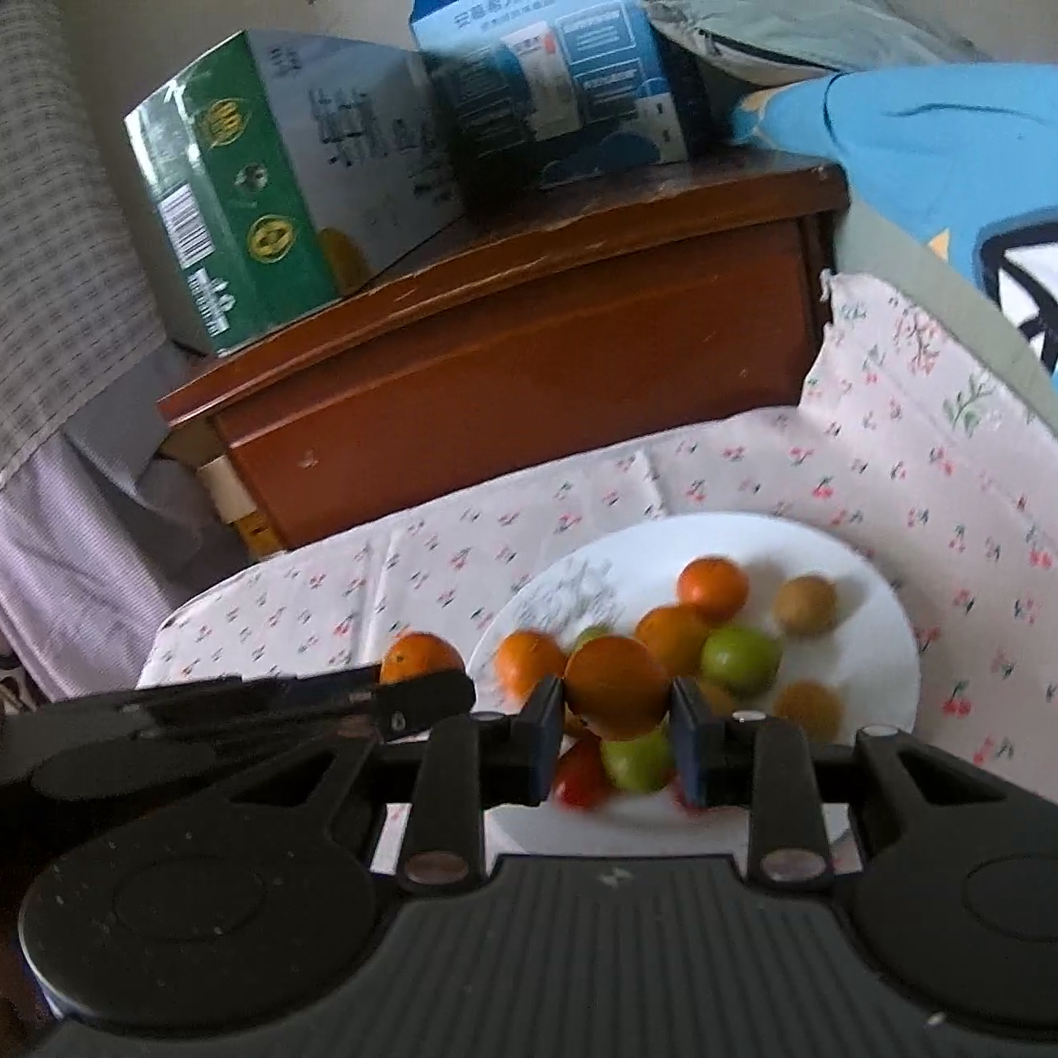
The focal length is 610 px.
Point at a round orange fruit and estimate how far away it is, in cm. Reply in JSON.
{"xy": [614, 681], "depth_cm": 13.4}
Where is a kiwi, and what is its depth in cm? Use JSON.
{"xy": [805, 608], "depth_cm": 25.5}
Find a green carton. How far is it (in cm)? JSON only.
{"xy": [294, 163], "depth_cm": 27.3}
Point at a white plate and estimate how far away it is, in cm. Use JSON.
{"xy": [623, 574], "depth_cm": 32.5}
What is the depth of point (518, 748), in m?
0.097
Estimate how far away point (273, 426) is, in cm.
38.8
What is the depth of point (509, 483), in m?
0.428
